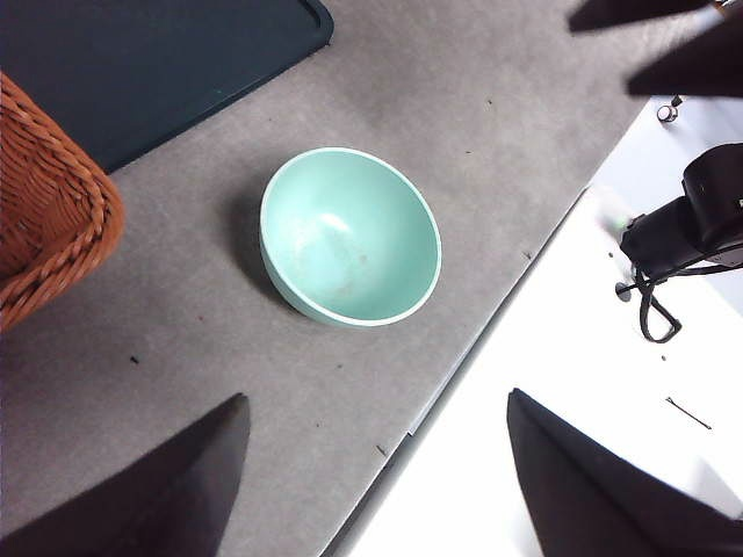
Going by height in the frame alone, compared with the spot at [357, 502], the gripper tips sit higher.
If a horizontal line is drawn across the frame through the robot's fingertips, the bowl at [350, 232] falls above it.
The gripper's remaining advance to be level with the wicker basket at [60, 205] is 0.158 metres.
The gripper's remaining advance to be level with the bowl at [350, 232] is 0.257 metres.
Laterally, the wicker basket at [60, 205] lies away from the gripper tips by 0.162 metres to the left.
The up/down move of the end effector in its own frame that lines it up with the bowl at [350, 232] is 0.029 metres down.
